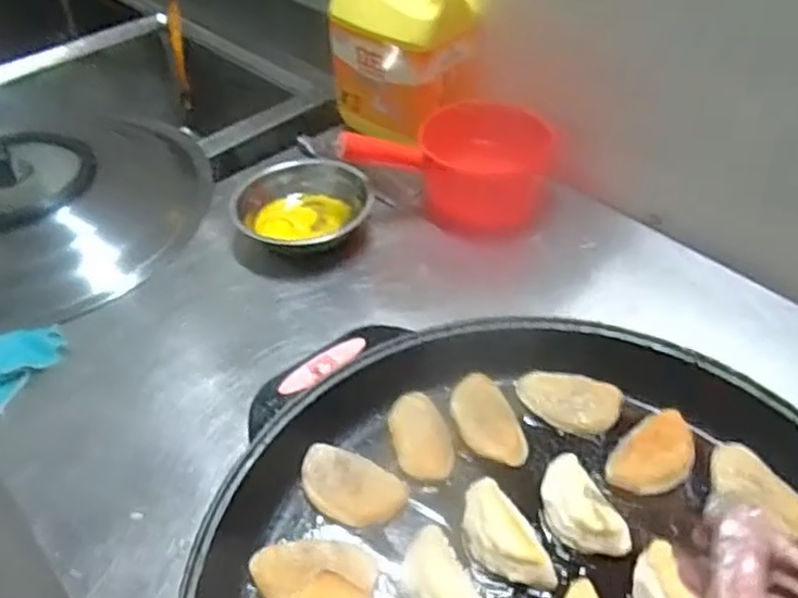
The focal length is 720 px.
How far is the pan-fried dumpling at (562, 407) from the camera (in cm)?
69.7
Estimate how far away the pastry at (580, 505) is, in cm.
61.4
